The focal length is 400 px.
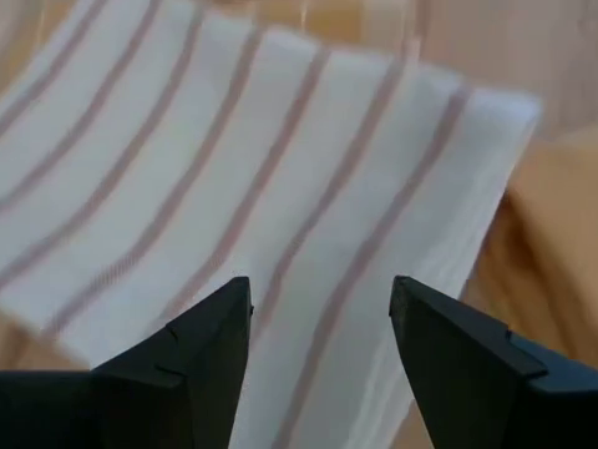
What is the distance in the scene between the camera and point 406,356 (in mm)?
97

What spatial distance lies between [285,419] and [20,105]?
204 millimetres

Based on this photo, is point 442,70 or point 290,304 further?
point 442,70

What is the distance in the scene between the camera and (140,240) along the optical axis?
0.181 meters

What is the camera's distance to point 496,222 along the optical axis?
173 millimetres

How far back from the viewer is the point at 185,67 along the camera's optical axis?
0.656ft

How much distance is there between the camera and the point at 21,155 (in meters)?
0.191

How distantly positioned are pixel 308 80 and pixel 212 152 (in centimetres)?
6.0

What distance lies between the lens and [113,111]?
197mm

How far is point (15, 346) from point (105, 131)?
114 mm

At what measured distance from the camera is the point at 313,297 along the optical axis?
0.572 feet

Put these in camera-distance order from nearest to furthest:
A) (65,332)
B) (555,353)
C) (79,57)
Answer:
1. (555,353)
2. (65,332)
3. (79,57)

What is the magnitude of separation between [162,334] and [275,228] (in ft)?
0.384

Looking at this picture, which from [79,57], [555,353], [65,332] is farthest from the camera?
[79,57]

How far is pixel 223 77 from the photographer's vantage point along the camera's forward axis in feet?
0.647

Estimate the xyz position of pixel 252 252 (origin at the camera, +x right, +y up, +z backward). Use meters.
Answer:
(-0.022, -0.013, -0.184)

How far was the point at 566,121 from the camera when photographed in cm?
20.7

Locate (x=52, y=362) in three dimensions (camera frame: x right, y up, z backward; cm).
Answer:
(-11.7, -6.6, -18.2)

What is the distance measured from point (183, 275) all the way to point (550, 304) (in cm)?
15.1

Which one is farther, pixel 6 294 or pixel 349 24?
pixel 349 24

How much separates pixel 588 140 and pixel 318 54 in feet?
0.406

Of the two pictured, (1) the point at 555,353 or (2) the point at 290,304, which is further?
(2) the point at 290,304

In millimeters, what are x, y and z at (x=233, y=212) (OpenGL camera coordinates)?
(-31, 6, -189)
